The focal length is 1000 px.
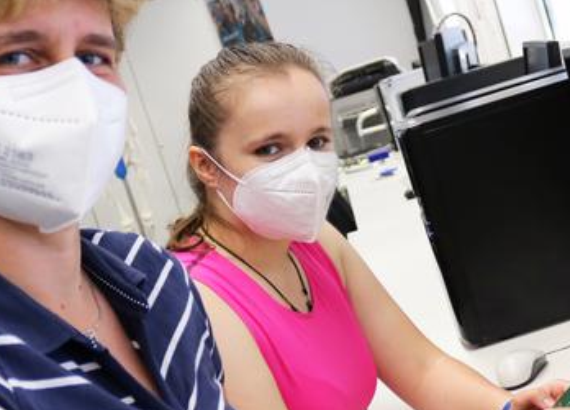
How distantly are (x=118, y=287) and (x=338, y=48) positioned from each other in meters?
7.51

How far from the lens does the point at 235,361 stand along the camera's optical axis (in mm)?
1315

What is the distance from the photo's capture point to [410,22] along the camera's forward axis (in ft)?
27.6

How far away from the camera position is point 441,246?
172cm

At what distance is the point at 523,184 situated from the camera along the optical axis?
5.51 feet

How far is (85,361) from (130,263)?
0.25m

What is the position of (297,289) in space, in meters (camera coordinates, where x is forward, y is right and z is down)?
(1.62, 0.02, 0.14)

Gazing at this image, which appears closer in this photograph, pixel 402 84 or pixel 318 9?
pixel 402 84

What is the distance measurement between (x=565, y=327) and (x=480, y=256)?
0.19 metres

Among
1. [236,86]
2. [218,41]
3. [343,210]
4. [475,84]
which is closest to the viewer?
[236,86]

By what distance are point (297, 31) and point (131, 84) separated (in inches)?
55.5

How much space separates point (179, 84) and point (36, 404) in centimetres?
748

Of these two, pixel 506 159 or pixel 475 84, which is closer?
pixel 506 159

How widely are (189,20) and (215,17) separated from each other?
41 centimetres

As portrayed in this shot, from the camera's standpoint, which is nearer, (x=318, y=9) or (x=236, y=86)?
(x=236, y=86)

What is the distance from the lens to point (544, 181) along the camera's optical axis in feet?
5.51

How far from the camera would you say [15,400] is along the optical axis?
0.82 meters

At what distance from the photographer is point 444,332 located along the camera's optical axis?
192 cm

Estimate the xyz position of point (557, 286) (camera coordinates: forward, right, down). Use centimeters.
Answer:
(171, 48, 14)

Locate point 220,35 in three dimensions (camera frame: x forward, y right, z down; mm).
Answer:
(7843, -468, -1265)

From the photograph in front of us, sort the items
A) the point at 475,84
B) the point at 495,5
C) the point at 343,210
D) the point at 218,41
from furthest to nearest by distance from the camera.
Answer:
1. the point at 218,41
2. the point at 495,5
3. the point at 343,210
4. the point at 475,84

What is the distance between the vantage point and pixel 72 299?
1.02 m

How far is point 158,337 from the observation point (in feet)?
3.53
